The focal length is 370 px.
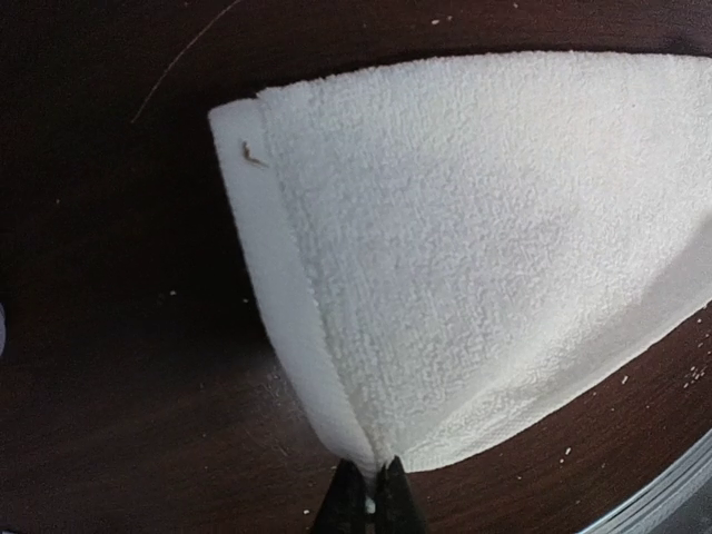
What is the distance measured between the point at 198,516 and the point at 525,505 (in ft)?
0.59

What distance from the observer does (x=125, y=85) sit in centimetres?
8.8

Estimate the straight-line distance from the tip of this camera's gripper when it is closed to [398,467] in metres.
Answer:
0.01

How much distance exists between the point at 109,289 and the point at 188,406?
51 millimetres

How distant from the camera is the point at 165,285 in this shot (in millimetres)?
108

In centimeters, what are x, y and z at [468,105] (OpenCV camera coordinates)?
(3.3, -5.5, 10.8)

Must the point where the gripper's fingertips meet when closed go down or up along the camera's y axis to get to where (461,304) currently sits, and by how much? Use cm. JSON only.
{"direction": "up", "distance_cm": 4.4}

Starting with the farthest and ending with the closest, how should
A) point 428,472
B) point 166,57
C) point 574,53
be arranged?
point 428,472, point 574,53, point 166,57

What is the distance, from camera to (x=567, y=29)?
107 mm

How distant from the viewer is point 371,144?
0.11 m

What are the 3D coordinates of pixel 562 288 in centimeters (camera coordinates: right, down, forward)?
(7.5, 0.4, 13.0)

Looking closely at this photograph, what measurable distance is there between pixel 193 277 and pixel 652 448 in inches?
12.35

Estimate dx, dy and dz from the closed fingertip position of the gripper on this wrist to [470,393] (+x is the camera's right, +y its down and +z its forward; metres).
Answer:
(0.038, -0.010, 0.038)

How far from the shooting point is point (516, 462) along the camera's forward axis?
16.6 centimetres

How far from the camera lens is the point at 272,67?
0.315 ft

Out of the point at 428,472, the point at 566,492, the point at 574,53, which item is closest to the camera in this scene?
the point at 574,53

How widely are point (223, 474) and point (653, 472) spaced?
32.2cm

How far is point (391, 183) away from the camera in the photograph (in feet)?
0.36

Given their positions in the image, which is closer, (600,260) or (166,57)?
(166,57)

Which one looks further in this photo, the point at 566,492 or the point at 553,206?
the point at 566,492

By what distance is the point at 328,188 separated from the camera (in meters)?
0.11

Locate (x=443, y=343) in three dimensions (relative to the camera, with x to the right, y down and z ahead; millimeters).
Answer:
(27, 22, 126)

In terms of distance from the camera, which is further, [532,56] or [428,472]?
[428,472]

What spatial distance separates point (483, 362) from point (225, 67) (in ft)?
0.43

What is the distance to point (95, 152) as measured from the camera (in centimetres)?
9.1

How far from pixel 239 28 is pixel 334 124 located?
1.68 inches

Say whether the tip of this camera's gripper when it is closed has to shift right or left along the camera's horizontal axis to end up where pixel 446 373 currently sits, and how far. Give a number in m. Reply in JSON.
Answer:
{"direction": "right", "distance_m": 0.028}
